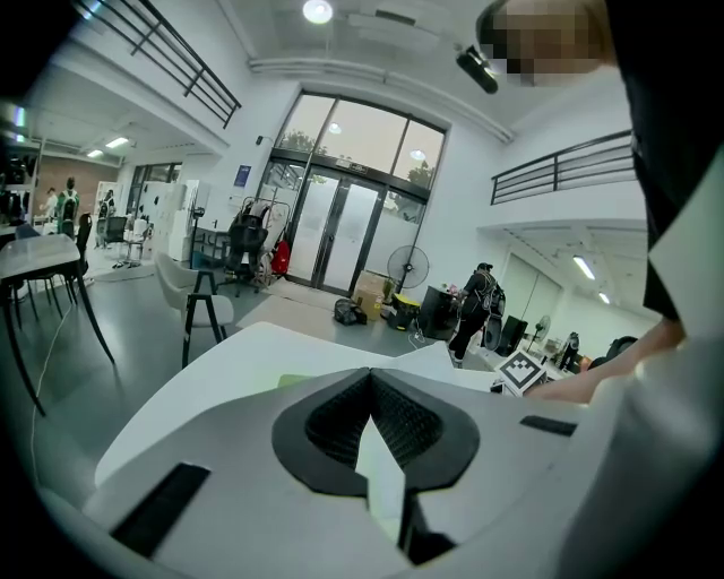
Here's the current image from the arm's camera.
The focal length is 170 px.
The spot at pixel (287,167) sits 2.90m from the camera.
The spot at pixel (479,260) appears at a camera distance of 3.36m.
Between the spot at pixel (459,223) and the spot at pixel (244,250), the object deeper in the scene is the spot at pixel (459,223).
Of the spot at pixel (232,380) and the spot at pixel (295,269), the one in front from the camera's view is the spot at pixel (232,380).
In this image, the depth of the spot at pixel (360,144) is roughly 2.92m.
